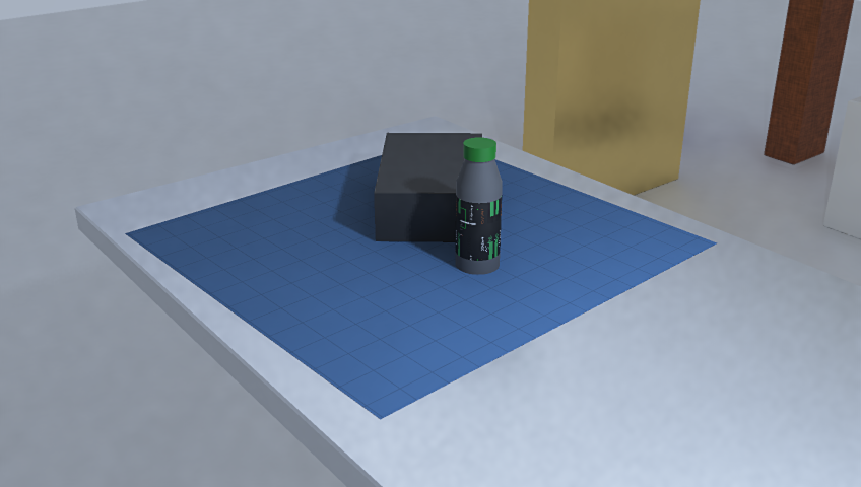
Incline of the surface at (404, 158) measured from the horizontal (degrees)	0
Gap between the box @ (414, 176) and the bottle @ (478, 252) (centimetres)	2.5
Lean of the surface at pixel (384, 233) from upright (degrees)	0
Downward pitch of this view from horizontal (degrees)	26
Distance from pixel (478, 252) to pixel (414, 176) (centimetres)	13.3
